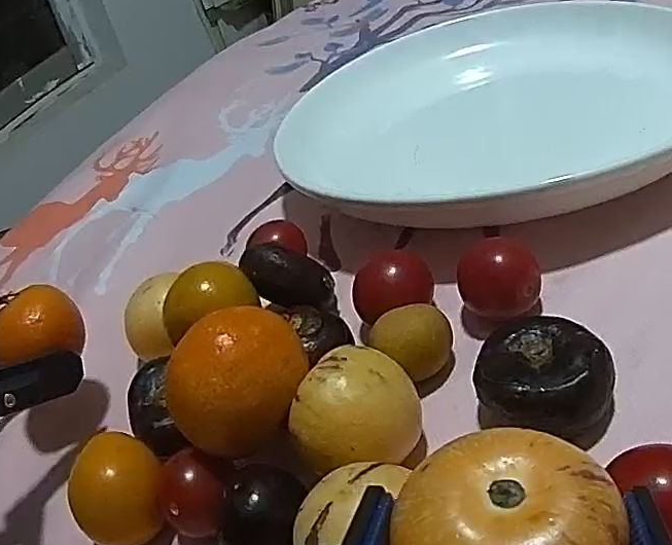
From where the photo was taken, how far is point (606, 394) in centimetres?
16.4

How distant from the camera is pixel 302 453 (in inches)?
7.06

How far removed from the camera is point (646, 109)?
298 millimetres

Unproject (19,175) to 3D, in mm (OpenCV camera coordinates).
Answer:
(-762, -239, 1355)

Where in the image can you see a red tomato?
(669,488)

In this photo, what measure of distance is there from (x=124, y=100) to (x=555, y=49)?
1380 millimetres

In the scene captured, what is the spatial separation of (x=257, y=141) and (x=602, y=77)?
24.6 centimetres

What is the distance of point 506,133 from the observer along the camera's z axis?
1.070 feet

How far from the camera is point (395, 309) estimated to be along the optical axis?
0.710 ft

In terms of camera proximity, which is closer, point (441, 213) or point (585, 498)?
point (585, 498)

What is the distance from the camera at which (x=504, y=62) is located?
1.319ft

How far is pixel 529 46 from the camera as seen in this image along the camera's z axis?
0.403 metres

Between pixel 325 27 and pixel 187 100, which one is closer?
pixel 187 100

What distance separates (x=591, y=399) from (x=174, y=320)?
0.146m

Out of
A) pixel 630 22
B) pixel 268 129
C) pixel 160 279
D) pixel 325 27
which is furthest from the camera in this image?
pixel 325 27

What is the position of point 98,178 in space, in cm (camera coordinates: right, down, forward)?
(-21.1, -8.4, 52.3)

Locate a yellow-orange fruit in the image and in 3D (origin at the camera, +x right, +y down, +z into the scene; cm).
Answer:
(507, 533), at (2.8, 4.5, 9.9)

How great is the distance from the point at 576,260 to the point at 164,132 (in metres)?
0.426

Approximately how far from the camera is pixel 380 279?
232 millimetres
